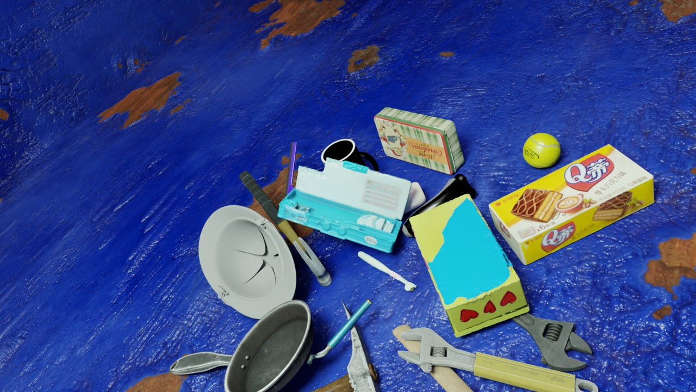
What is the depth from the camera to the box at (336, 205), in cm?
93.9
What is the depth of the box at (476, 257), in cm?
80.7
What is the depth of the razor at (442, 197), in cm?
95.2
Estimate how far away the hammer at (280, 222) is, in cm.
101.9
